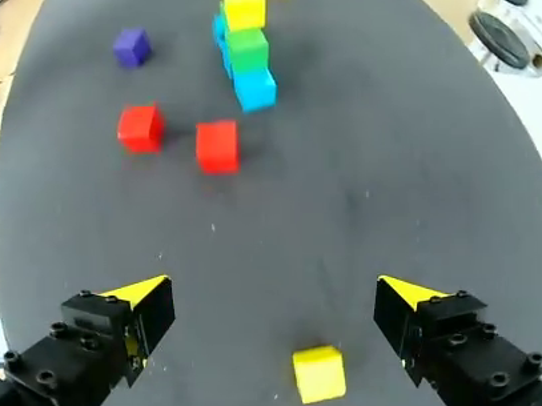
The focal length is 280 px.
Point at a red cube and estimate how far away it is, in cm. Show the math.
Pixel: (217, 152)
Opposite edges: (215, 122), (219, 174)
Size in the image = sqrt((219 - 215)^2 + (174 - 122)^2) = 52 px
Actual size ≈ 4.1 cm
Depth = focal length * actual size / size in the image = 280 * 4.1 / 52 = 22.1 cm
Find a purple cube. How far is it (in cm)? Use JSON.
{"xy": [132, 48], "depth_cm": 24.2}
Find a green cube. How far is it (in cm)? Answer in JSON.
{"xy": [247, 44], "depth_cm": 20.3}
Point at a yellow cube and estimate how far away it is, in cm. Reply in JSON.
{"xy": [318, 368], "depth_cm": 15.1}
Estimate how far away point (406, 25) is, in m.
0.318
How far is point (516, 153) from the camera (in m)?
0.257
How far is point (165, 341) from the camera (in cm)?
17.6
